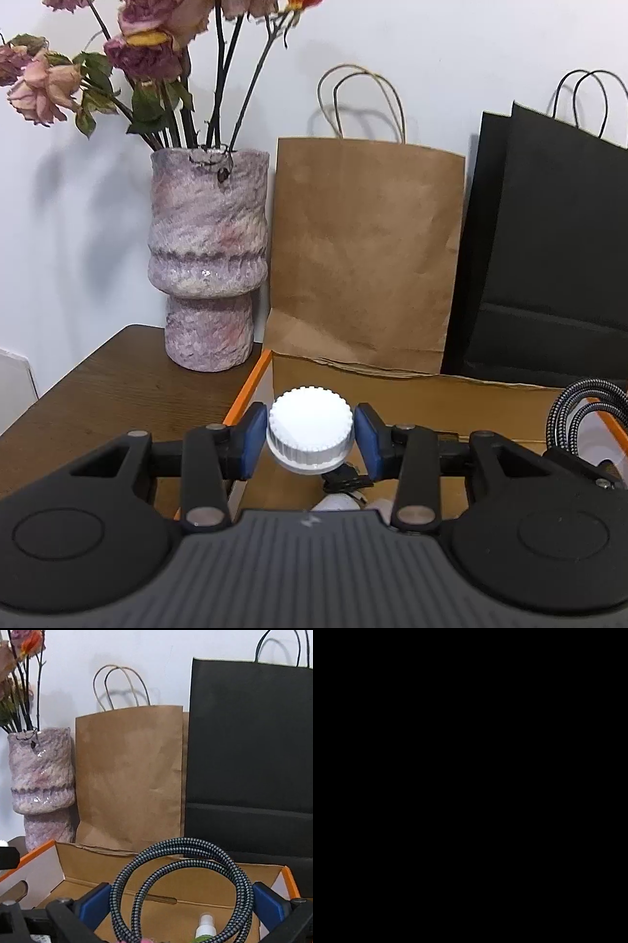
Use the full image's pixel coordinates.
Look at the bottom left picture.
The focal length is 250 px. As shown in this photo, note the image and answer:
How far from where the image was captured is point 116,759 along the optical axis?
1.357ft

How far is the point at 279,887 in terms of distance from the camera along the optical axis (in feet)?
0.819

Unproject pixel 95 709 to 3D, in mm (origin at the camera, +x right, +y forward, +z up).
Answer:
(-121, 476, 154)

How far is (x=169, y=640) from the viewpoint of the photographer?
41.0 cm

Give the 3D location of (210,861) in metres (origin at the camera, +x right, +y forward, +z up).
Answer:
(0.033, 0.147, -0.045)

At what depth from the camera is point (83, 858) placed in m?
0.347

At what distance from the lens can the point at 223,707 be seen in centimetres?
30.8

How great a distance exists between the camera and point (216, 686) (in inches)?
12.09

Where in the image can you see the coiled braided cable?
(181, 887)

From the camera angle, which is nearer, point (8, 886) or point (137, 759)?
point (8, 886)

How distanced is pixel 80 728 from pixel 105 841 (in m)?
0.213

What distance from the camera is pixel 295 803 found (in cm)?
29.3

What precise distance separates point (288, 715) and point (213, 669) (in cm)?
11.4

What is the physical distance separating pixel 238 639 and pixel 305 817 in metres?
0.318

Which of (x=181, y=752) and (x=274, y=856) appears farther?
(x=181, y=752)

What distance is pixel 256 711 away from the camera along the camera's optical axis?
29.6 cm

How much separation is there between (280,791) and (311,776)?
47 millimetres
